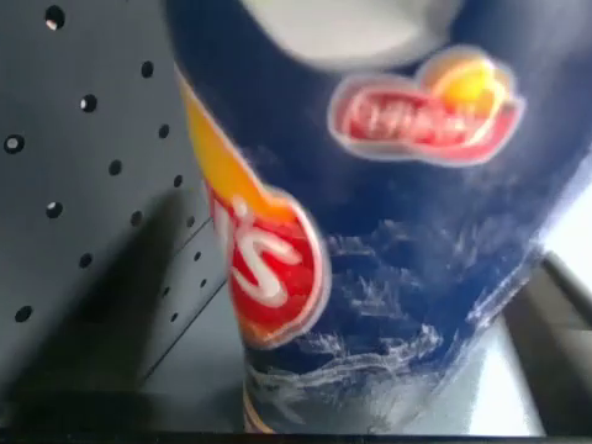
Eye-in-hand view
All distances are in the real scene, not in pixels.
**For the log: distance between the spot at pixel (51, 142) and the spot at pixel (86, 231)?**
About 3.3 centimetres.

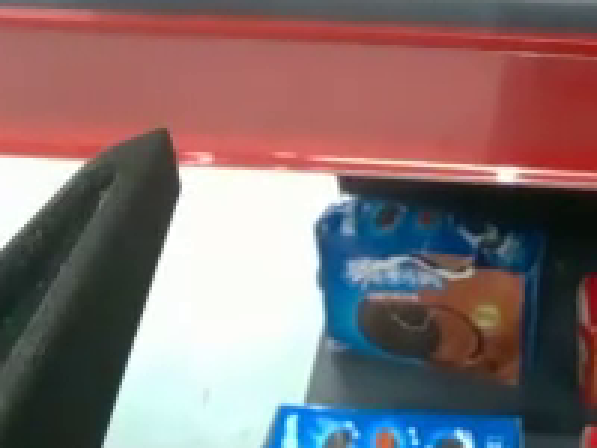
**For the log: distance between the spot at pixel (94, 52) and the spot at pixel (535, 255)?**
About 35.7 centimetres.

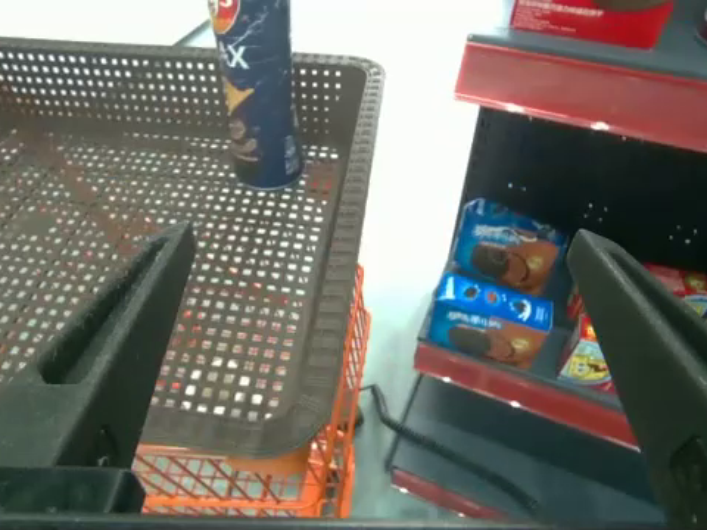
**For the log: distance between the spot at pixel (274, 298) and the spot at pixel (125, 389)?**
About 25.6 centimetres.

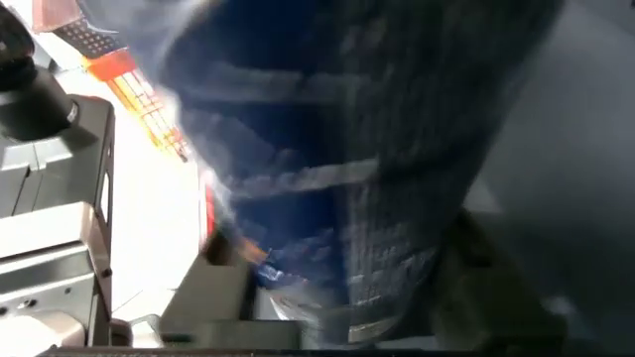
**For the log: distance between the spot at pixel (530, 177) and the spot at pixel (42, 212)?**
About 46.6 centimetres.

